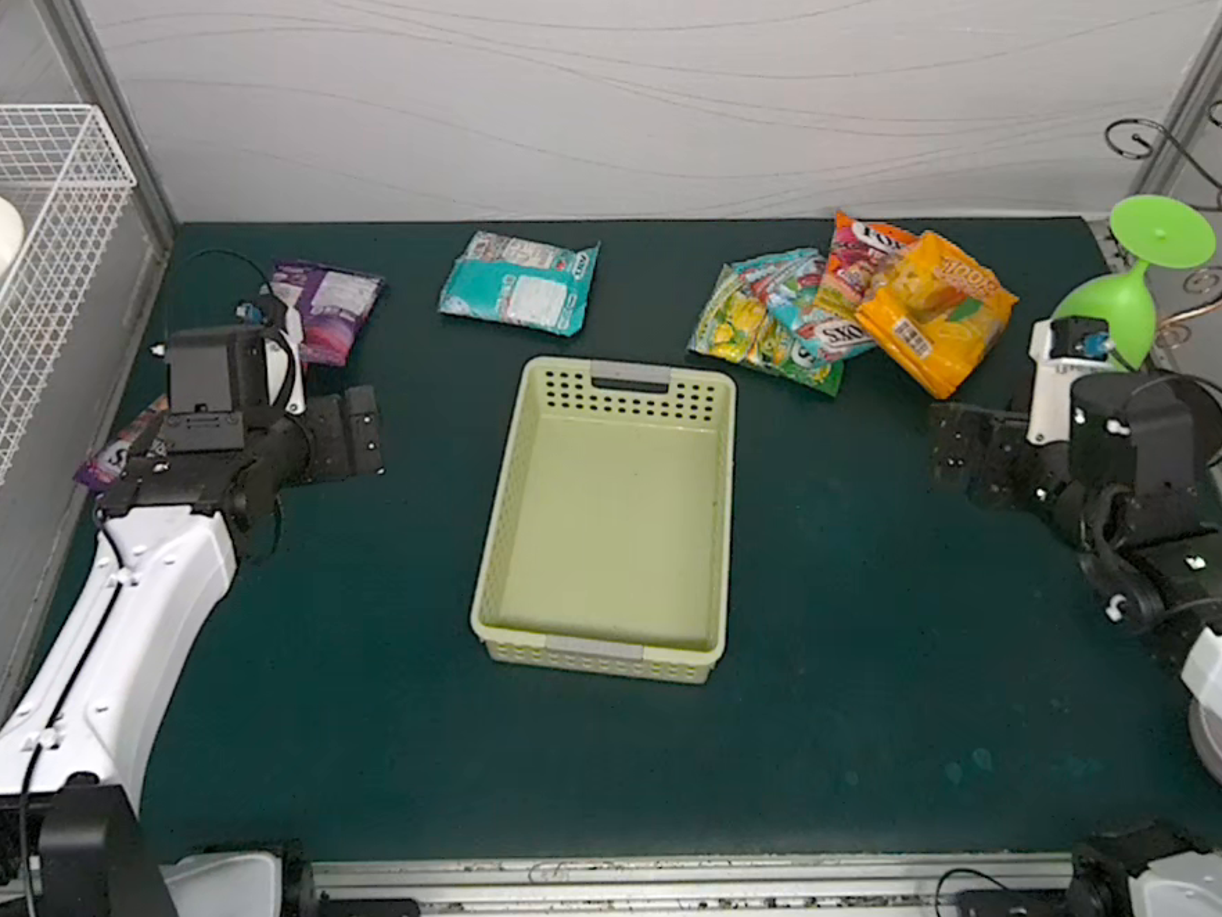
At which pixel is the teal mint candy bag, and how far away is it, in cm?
(545, 287), 116.2 cm
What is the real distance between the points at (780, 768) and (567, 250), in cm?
61.3
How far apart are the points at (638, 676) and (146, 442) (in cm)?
45.7
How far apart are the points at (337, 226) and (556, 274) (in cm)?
28.5
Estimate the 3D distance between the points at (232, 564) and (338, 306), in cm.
56.1
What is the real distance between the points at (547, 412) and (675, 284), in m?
0.232
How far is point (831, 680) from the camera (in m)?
0.905
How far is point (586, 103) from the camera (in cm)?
114.4
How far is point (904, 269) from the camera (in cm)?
112.5
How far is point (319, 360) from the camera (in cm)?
108.1
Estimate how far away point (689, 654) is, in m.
0.824
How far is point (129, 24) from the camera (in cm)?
104.1
